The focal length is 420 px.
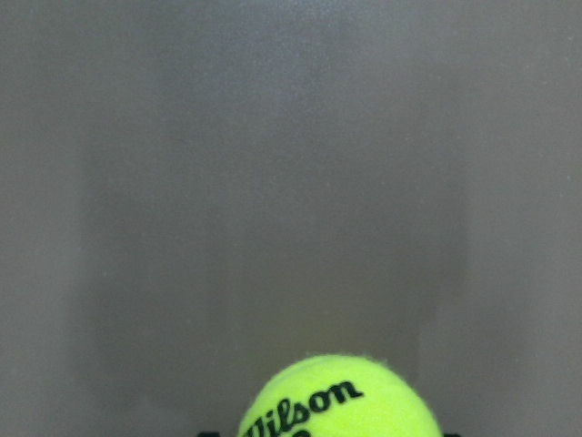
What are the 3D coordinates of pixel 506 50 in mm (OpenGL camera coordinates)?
(95, 73, -184)

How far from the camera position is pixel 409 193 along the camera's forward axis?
180 mm

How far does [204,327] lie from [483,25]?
0.576 feet

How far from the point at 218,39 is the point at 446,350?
0.162 metres

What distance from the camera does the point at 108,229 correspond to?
166mm

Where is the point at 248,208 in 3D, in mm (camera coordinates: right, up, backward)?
(-17, 3, -172)

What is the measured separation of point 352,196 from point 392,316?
0.178 ft

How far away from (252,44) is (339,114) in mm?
46

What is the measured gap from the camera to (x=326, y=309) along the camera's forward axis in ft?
0.577

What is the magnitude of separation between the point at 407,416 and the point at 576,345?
0.114 m

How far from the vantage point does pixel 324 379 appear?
0.130 m

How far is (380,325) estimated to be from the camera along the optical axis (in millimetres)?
179

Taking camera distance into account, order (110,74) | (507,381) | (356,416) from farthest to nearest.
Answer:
(507,381)
(110,74)
(356,416)

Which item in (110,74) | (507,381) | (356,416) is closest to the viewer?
(356,416)

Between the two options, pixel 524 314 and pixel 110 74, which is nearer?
pixel 110 74

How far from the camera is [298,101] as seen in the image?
0.174 m

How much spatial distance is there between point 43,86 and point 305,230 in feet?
0.385

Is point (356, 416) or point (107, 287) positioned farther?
point (107, 287)

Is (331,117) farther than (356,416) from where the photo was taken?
Yes

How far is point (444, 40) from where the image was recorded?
181 mm

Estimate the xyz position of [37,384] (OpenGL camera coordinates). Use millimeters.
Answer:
(-99, -65, -163)

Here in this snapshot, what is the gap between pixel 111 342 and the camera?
166 mm

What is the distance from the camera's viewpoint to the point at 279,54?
17.3 centimetres
